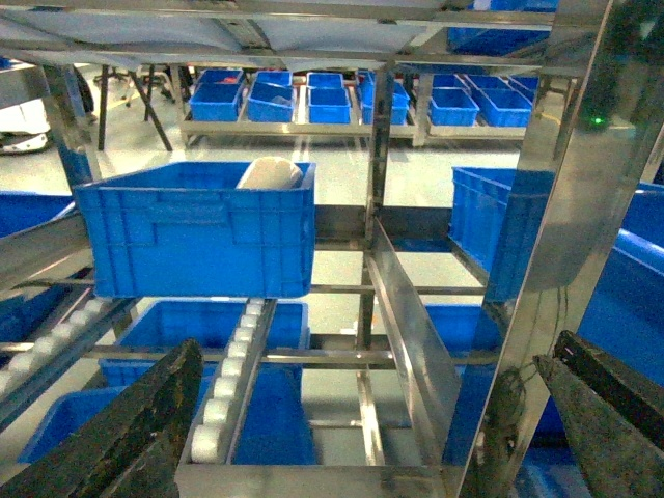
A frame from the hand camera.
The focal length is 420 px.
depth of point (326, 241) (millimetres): 1009
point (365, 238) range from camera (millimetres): 1005
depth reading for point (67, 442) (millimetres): 68
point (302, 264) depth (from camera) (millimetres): 607
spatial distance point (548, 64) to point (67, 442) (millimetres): 201
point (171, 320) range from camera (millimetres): 1139
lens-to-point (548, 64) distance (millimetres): 174
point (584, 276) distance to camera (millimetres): 186
